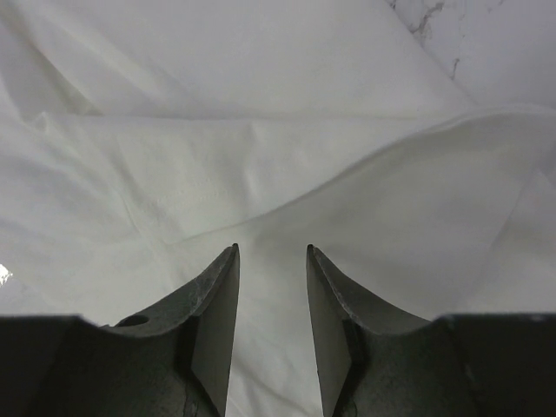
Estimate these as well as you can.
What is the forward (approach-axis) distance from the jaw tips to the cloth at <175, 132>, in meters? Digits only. 0.054
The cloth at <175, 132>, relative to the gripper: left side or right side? left
